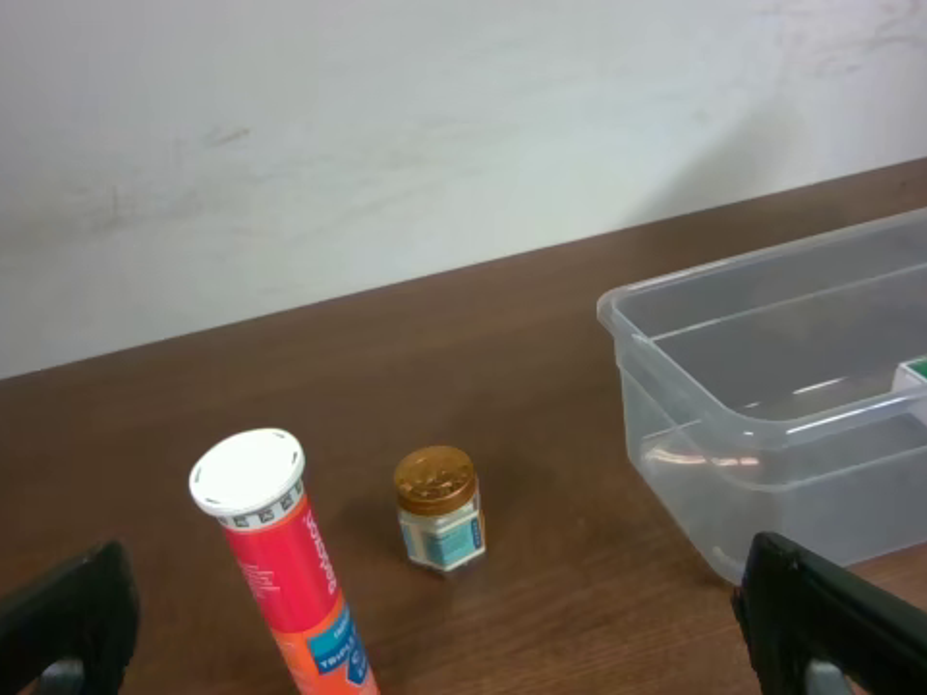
<question>gripper axis vs the white cap: inside 4 centimetres? Return a boolean.</question>
<answer>False</answer>
<question>Within 5 centimetres, is the end effector aimed at the gold lid? Return a boolean.</question>
<answer>False</answer>
